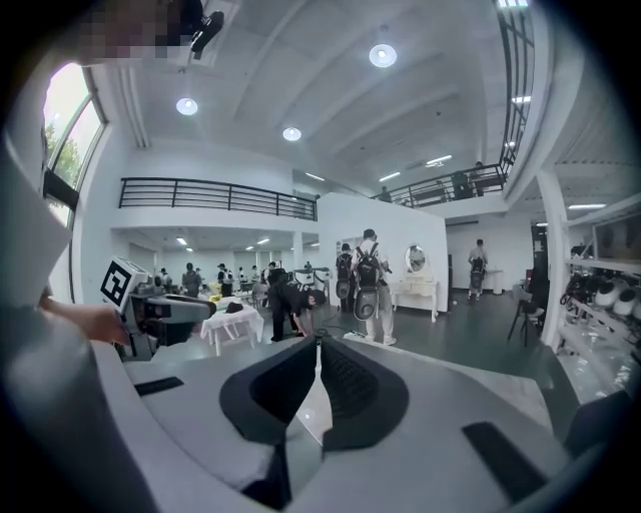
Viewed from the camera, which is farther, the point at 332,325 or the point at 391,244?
the point at 391,244

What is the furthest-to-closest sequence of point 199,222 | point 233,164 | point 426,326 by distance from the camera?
1. point 233,164
2. point 199,222
3. point 426,326

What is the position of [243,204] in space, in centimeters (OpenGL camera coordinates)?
(-215.5, 153.2, -384.8)

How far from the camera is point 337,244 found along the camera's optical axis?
4.666m

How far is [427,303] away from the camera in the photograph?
117.52 inches

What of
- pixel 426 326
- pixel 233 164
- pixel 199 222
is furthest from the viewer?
pixel 233 164

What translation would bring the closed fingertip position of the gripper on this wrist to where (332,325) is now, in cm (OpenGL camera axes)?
(24.9, -133.8, -292.8)

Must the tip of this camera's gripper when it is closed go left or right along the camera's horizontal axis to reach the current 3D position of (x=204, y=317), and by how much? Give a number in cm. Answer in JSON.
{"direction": "left", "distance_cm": 20.3}

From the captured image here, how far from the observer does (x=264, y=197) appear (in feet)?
14.210

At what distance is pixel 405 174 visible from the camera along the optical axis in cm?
669.0

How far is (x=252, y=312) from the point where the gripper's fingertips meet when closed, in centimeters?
180.7

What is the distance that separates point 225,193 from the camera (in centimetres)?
361.4

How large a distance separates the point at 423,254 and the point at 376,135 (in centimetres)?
487.0

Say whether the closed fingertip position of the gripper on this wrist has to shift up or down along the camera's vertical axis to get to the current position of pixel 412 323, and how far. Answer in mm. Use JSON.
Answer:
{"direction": "down", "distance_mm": 1248}

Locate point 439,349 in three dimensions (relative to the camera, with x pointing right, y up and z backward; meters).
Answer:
(1.743, -1.322, -1.684)

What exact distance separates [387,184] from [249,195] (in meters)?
7.019

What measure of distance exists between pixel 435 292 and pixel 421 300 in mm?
617

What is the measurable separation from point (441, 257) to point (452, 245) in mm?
2265

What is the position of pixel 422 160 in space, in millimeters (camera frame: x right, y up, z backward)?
(4760, 4622, -5550)

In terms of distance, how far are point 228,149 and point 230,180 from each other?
3.904 feet

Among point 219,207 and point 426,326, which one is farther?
point 219,207

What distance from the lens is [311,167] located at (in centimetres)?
552.9

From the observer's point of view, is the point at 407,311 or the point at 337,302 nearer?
the point at 407,311

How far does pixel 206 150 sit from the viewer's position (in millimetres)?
3268

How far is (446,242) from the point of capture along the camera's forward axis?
8.870ft

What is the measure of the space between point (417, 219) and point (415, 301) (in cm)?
191.1

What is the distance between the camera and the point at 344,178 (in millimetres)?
6561
